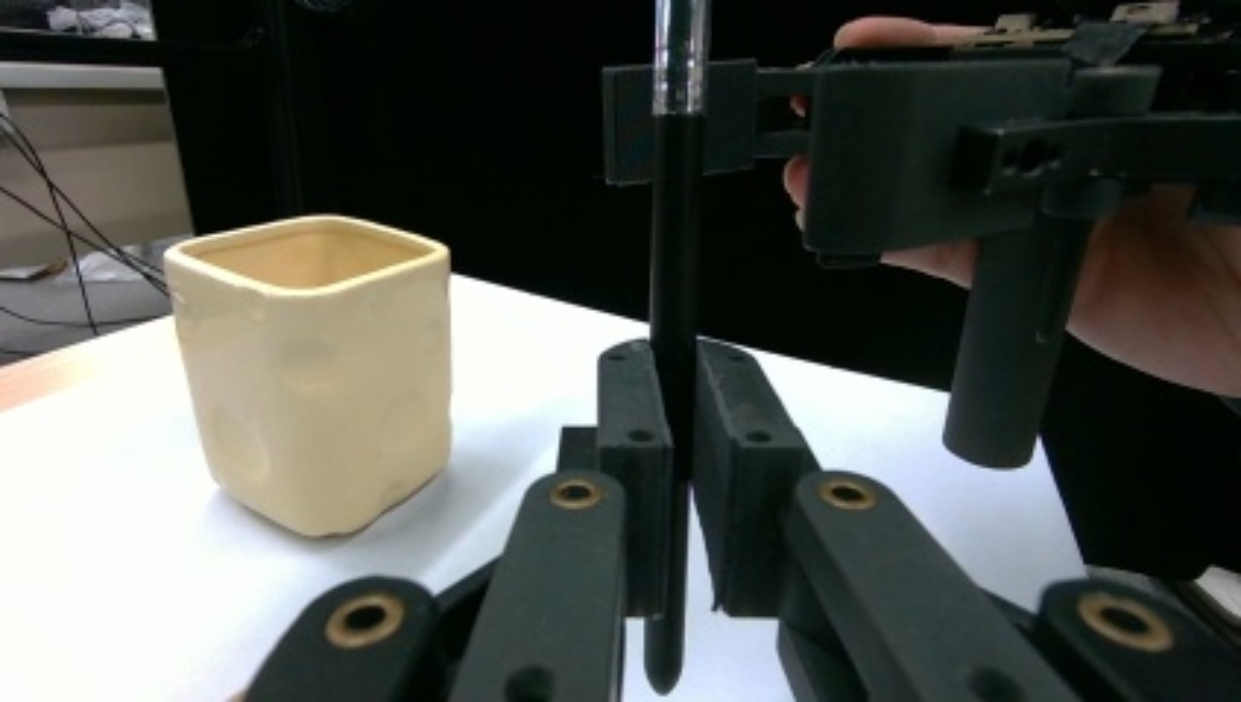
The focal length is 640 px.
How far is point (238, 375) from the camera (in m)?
0.225
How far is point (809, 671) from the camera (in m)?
0.066
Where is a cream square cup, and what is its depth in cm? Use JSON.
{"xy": [308, 293], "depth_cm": 20.7}
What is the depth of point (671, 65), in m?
0.074
